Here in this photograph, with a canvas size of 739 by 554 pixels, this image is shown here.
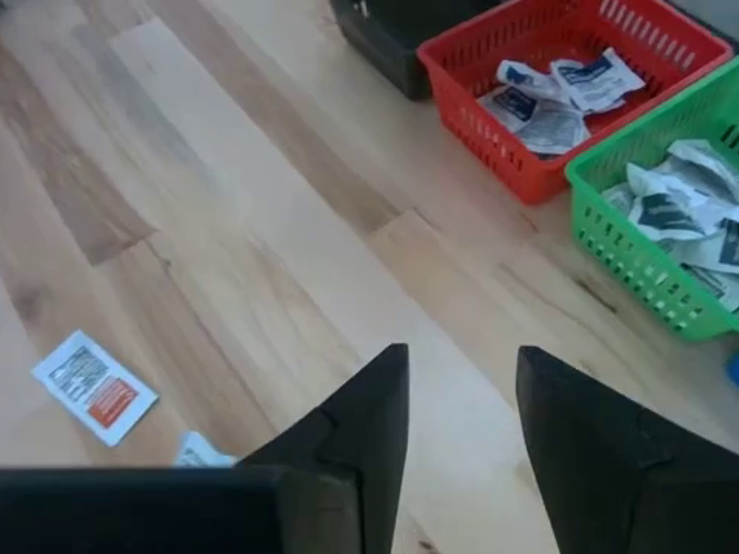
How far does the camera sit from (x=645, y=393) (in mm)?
242

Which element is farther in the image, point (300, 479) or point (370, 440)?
point (370, 440)

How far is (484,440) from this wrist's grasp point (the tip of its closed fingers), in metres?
0.15

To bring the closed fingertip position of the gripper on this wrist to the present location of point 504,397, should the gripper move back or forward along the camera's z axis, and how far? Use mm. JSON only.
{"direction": "forward", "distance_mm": 140}

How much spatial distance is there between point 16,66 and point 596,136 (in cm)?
41.1

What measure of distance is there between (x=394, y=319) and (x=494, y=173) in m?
0.12

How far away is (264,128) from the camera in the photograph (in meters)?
0.35

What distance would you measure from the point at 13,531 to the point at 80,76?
42.3cm

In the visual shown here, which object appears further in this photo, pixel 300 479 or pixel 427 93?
pixel 427 93

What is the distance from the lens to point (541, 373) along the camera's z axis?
0.09 meters

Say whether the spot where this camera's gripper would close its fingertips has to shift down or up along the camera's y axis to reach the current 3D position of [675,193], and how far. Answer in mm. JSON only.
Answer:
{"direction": "up", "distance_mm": 63}

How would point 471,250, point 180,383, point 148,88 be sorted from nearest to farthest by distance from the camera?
point 180,383 → point 471,250 → point 148,88

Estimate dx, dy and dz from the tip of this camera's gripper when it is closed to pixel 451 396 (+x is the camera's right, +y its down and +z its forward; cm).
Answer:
(2.1, 4.2, 14.3)

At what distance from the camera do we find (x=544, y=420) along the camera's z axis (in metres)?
0.09

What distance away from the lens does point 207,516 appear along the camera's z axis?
37 millimetres

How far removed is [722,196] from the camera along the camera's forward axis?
26.7 cm

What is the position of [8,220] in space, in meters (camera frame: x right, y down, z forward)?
(-0.219, -0.034, 0.325)

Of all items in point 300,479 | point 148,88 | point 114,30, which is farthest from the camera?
point 114,30

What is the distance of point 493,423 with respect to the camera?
24.2 cm

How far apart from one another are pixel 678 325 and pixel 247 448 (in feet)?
0.74

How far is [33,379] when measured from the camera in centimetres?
27.5

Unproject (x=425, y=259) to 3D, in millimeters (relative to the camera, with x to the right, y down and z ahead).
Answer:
(33, -10, 288)

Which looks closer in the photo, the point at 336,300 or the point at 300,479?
the point at 300,479

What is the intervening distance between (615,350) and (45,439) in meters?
0.29

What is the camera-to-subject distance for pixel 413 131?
335 millimetres

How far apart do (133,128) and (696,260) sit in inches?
14.17

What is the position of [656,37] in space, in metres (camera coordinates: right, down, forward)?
(0.184, -0.154, 0.303)
